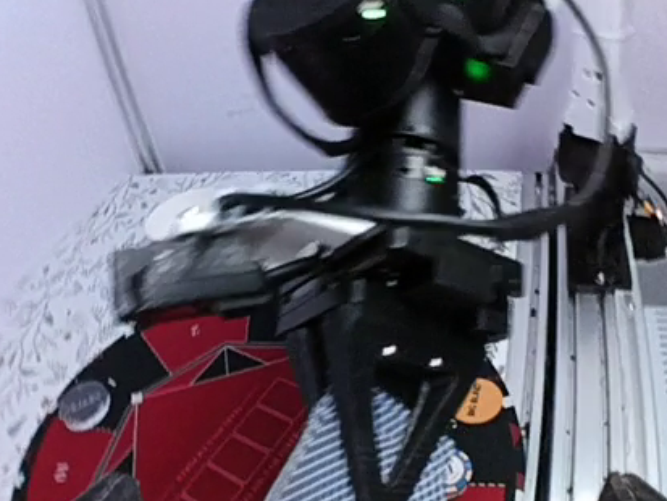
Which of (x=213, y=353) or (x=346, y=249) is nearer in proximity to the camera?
(x=346, y=249)

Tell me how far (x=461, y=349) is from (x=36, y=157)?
791 mm

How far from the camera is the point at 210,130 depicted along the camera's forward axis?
96.2cm

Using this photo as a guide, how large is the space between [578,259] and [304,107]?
509 mm

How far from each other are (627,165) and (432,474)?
1.376ft

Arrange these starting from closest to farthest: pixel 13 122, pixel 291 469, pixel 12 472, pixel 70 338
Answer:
pixel 291 469
pixel 12 472
pixel 70 338
pixel 13 122

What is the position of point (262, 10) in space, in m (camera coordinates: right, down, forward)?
(-0.028, -0.090, 0.194)

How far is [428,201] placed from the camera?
216 millimetres

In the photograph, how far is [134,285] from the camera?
6.53 inches

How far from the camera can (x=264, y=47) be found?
0.192 meters

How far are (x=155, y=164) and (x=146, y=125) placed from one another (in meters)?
0.081

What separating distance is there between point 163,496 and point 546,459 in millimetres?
320

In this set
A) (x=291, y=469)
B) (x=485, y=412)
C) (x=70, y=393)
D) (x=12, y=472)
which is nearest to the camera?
(x=291, y=469)

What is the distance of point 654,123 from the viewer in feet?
2.207

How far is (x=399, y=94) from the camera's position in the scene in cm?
21.2

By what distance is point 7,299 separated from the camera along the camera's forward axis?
0.734 meters

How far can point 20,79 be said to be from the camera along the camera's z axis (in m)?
0.729

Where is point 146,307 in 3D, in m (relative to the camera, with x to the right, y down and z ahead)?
(-0.060, 0.019, 0.170)

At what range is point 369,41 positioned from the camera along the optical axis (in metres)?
0.187

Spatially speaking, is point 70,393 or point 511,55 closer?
point 511,55

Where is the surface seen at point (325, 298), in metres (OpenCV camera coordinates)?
(-0.003, 0.018, 0.205)

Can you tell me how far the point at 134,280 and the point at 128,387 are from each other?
43.2cm

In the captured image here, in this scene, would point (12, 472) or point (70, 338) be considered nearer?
point (12, 472)
